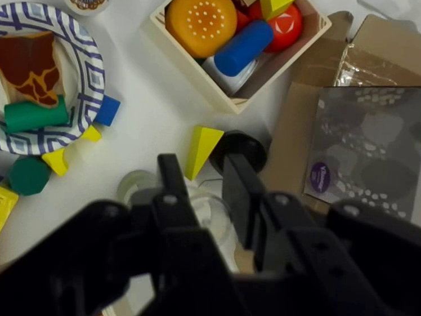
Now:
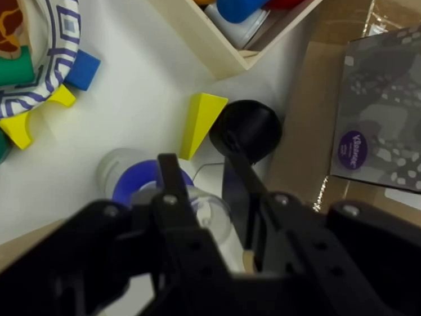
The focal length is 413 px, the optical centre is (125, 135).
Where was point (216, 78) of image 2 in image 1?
[216, 110]
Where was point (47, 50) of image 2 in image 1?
[77, 94]
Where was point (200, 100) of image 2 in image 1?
[201, 133]
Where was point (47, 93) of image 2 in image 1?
[79, 133]
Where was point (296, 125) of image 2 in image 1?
[279, 151]
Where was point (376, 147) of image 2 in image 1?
[336, 179]
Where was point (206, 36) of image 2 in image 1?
[205, 84]
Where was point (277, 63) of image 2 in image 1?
[267, 98]
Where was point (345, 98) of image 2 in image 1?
[317, 135]
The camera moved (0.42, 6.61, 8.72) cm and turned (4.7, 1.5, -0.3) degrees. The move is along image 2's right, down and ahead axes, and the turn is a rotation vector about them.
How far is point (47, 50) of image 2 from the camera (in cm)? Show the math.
Same point in image 1: (77, 94)
Lens distortion: small
With the camera's turn undone = (77, 94) rotated by (-4.7, -1.5, 0.3) degrees = (66, 128)
Shift in y = 128 − 50 = 78 px
Pixels from centre = 128 − 135 = -7 px
Depth = (focal length × move down − pixels from centre × move ahead) ÷ shift = (413 × 6.61 − (-7) × 8.72) ÷ 78 = (2729.93 − (-61.04)) ÷ 78 = 2790.97 ÷ 78 = 35.8 cm
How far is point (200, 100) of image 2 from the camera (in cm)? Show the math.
Same point in image 1: (201, 133)
Lens distortion: small
With the camera's turn undone = (201, 133) rotated by (-4.7, -1.5, 0.3) degrees = (190, 167)
Shift in y = 167 − 100 = 67 px
Pixels from centre = 167 − 135 = 32 px
Depth = (focal length × move down − pixels from centre × move ahead) ÷ shift = (413 × 6.61 − 32 × 8.72) ÷ 67 = (2729.93 − 279.04) ÷ 67 = 2450.89 ÷ 67 = 36.6 cm
